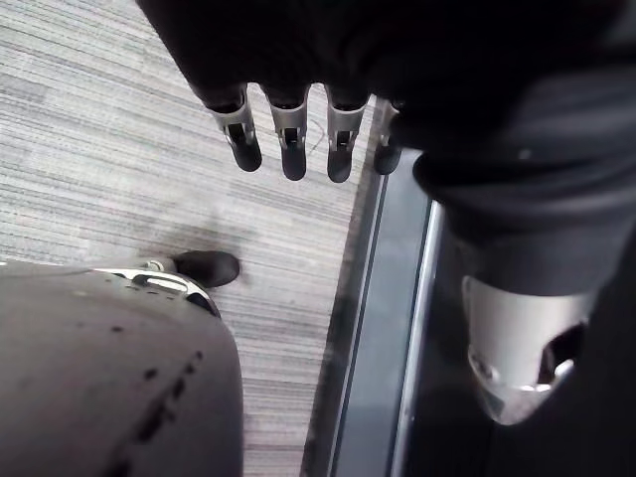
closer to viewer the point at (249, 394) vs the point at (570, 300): The point at (570, 300)
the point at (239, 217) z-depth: 58cm
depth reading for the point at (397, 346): 52cm
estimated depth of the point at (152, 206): 54cm
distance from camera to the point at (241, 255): 58cm
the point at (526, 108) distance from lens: 5cm
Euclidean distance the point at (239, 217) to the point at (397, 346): 37cm
